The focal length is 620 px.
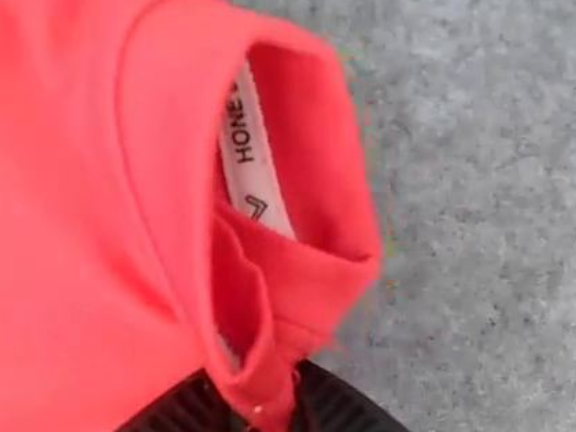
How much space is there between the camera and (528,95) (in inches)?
6.25

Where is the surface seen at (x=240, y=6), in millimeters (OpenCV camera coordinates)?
(-11, -48, 148)

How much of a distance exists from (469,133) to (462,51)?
20mm

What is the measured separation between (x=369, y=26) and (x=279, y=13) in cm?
2.2

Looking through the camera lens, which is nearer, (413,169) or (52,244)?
(52,244)

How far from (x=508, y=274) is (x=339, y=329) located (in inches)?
1.86

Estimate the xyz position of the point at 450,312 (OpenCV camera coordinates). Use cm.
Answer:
(4.3, 2.5, 15.9)

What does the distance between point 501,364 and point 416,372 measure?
24 millimetres

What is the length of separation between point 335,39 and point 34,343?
97mm

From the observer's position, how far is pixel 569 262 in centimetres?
16.3

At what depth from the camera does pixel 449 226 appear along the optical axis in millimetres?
158

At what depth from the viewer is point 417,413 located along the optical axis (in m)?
0.16

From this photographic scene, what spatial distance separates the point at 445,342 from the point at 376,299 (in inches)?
0.88

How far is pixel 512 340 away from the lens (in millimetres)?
162

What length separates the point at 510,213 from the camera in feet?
0.53

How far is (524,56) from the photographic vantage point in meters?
0.16

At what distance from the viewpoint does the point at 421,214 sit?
157 millimetres

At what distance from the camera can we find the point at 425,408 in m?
0.16

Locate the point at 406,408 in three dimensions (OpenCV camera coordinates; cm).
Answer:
(3.1, 5.1, 16.0)

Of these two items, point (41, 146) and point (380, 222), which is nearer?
point (41, 146)
